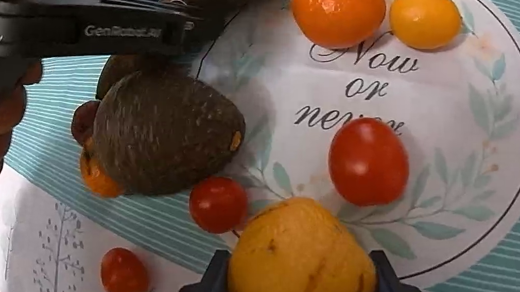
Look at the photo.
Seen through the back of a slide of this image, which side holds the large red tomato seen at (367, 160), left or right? left
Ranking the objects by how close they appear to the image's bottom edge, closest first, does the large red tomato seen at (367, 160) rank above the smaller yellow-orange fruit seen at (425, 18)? yes
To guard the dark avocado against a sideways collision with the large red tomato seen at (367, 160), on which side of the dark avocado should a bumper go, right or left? right
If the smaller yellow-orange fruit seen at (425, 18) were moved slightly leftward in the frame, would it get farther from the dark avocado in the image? no
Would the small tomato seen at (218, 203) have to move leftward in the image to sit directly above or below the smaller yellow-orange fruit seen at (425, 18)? no
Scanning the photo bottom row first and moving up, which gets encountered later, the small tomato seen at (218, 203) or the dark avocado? the dark avocado
